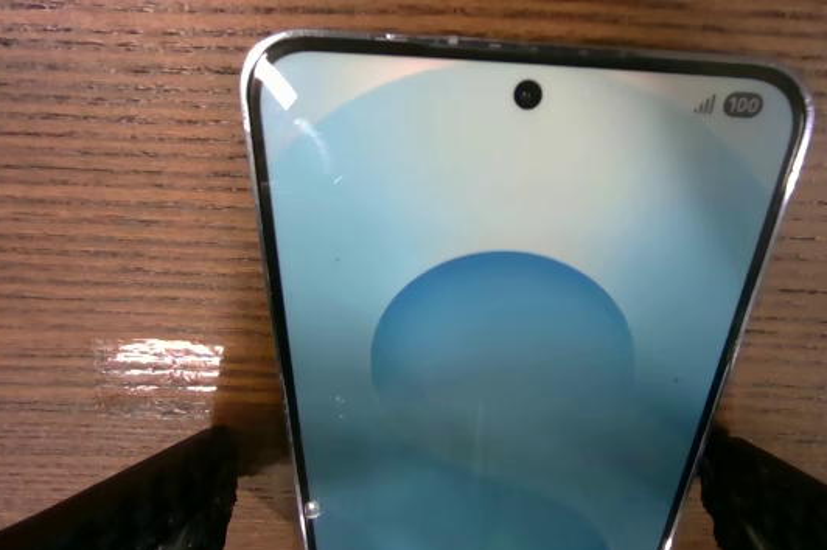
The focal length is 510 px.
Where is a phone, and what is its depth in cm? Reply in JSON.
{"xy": [521, 194], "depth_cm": 7.2}
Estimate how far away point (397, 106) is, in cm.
6.8
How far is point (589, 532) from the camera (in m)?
0.102
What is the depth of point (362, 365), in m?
0.084
